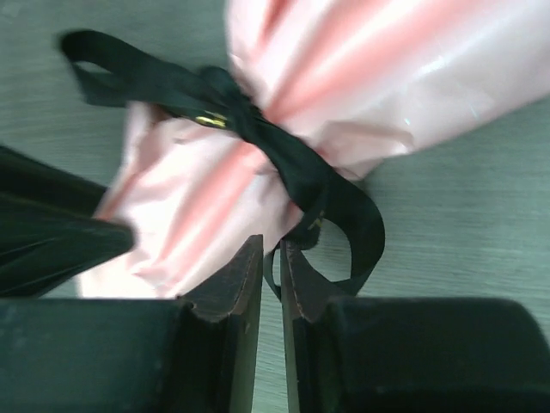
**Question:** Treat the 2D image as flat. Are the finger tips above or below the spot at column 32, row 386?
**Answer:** Above

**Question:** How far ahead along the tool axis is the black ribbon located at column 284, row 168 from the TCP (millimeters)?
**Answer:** 30 millimeters

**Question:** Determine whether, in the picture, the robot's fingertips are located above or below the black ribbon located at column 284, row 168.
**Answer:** Below

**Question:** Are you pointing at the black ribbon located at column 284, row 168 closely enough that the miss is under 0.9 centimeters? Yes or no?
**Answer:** No

